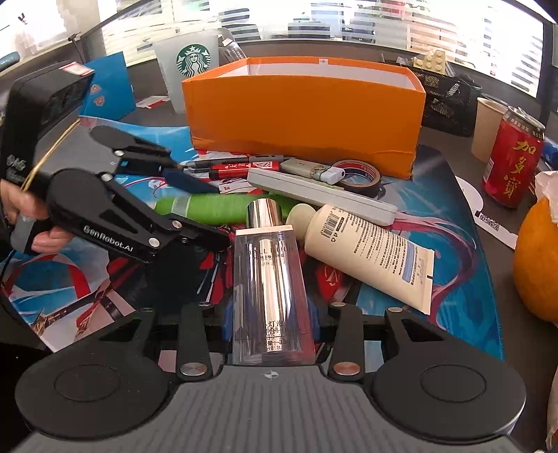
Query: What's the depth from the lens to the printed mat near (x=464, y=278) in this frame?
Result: approximately 0.162 metres
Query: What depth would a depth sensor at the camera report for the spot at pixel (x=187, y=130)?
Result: approximately 0.408 metres
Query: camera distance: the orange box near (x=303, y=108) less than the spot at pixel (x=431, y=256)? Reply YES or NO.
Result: NO
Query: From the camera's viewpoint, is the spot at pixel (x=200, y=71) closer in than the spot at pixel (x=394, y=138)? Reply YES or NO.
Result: NO
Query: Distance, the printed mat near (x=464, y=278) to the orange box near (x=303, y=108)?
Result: approximately 0.222 metres
